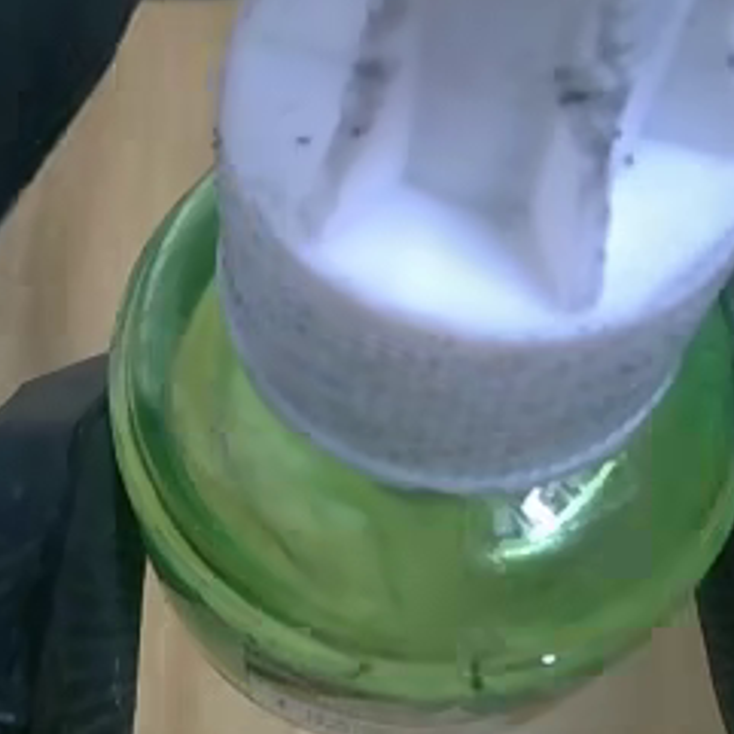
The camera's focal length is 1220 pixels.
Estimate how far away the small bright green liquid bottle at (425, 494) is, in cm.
7.4
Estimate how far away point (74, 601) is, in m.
0.066
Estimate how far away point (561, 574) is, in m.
0.070
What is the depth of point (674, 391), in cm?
7.1
